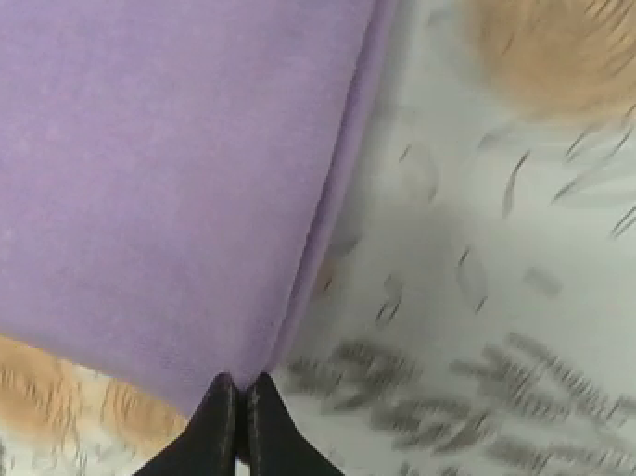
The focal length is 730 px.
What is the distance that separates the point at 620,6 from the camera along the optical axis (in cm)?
13.1

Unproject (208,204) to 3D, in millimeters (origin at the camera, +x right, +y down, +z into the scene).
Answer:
(-25, -7, 163)

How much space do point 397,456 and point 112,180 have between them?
0.094 meters

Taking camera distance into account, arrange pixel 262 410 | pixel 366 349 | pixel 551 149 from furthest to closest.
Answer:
pixel 366 349 > pixel 551 149 > pixel 262 410

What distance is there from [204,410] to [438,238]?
6.2 centimetres

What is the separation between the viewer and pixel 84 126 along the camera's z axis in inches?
6.58

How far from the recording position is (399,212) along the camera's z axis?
15.3 centimetres

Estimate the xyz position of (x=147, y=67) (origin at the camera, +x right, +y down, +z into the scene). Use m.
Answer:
(-0.037, -0.037, 0.158)

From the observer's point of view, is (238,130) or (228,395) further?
(238,130)

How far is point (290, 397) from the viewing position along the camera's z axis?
0.574ft

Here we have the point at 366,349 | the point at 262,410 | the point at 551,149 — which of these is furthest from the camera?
the point at 366,349

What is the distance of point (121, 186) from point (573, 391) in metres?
0.110

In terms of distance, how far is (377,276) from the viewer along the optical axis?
159mm

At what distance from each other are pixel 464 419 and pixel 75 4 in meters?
0.125

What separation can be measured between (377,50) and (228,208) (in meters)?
0.046

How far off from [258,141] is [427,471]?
0.281ft

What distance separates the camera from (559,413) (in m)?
0.156

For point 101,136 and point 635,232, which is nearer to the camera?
point 635,232

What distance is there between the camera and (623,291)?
14.5cm

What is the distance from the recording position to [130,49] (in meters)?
0.157

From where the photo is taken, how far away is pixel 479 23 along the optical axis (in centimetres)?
13.8

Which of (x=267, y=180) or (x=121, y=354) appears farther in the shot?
(x=121, y=354)

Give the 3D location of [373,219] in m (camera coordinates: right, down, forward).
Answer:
(0.011, -0.004, 0.155)
